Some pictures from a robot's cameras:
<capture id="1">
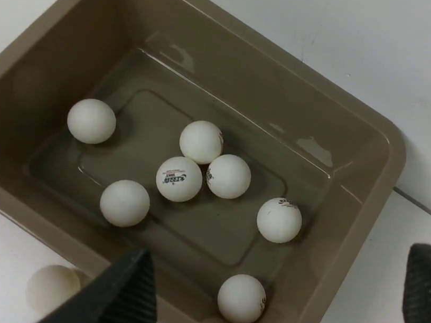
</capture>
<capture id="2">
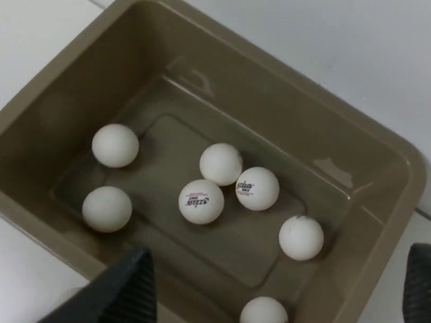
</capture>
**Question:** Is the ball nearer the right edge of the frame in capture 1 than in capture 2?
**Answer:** yes

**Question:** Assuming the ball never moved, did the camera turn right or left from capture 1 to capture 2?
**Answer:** right

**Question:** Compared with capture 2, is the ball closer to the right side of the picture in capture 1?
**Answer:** yes

